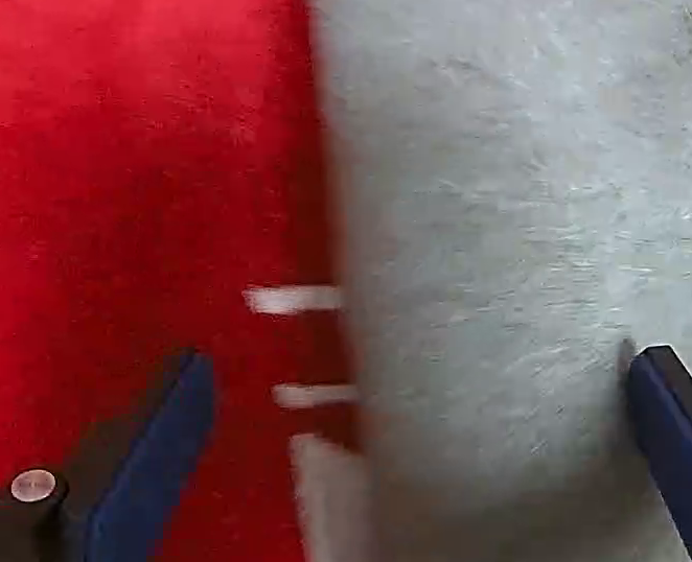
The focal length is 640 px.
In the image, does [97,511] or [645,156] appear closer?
[97,511]

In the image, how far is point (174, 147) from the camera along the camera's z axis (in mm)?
184

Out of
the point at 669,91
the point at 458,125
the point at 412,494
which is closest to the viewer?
the point at 412,494

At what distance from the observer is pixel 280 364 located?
161mm

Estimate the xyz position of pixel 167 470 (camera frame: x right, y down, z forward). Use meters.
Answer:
(-0.029, 0.031, 0.099)

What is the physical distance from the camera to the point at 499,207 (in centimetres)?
13.1

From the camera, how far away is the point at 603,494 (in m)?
0.108

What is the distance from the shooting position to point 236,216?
0.573 feet

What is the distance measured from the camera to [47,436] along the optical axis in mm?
156

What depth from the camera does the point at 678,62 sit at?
167mm

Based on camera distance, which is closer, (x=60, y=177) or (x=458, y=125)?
(x=458, y=125)

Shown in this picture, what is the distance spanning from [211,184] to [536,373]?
4.17 inches

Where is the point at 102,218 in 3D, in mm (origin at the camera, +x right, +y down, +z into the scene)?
(-70, -16, 177)

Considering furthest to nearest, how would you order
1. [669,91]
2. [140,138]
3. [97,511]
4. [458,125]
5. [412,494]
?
[140,138] > [669,91] > [458,125] > [412,494] > [97,511]

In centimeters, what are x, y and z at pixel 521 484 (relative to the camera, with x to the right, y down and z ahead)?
(3.1, 3.8, 11.1)

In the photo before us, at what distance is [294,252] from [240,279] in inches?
0.63

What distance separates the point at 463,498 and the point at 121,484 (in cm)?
6.1

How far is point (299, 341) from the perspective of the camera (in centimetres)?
16.3

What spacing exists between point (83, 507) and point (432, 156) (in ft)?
0.323

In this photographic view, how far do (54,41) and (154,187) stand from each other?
0.272 ft

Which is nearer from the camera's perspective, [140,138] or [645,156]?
[645,156]

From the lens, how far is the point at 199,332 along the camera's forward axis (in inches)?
6.45

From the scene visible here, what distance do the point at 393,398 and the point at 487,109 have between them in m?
0.069
